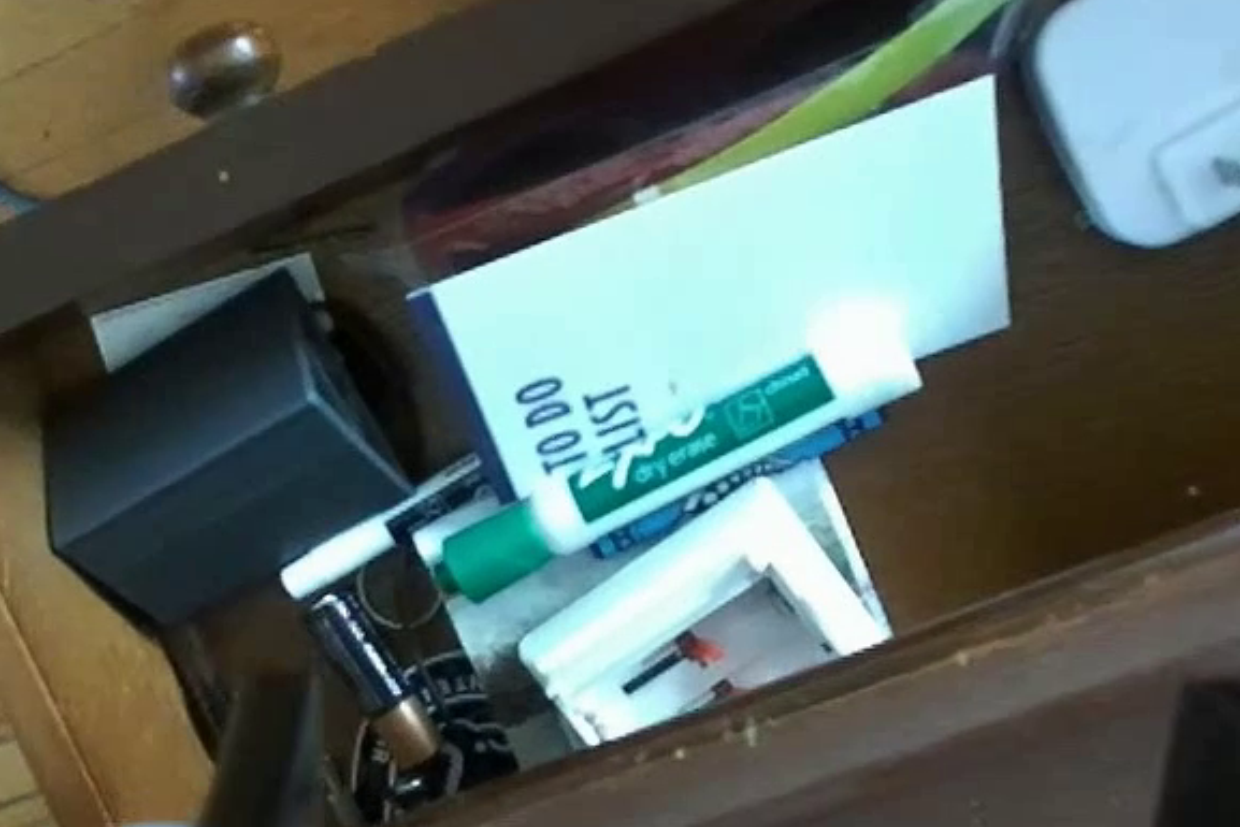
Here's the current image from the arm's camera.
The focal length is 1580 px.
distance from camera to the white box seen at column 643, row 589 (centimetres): 36
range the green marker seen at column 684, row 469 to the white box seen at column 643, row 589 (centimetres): 3
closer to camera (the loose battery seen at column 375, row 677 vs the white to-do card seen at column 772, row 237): white to-do card
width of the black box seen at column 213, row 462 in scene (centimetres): 8
